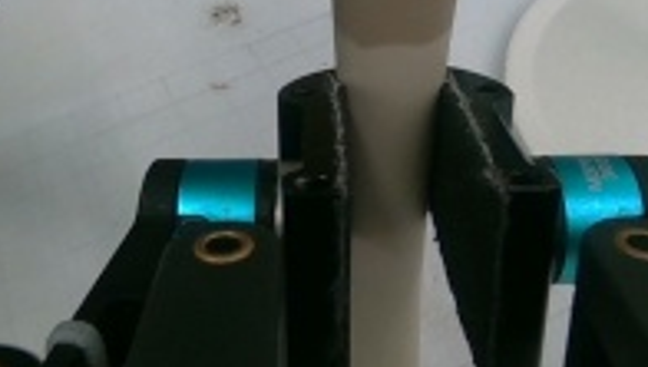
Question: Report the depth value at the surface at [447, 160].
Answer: 9.4cm.

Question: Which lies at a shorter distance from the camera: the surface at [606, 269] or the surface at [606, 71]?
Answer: The surface at [606, 269].

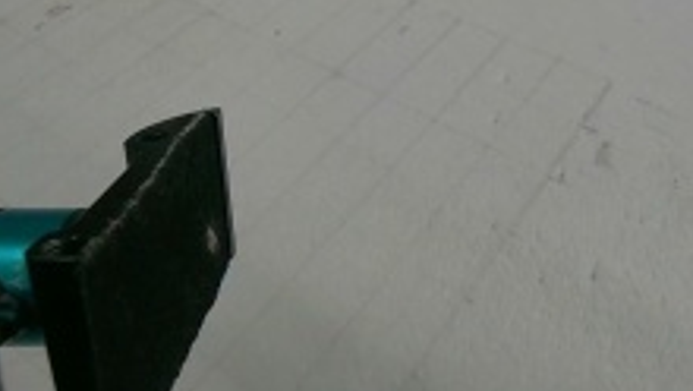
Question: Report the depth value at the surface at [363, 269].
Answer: 17.9cm.

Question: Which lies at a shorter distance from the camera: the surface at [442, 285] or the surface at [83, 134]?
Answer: The surface at [442, 285].

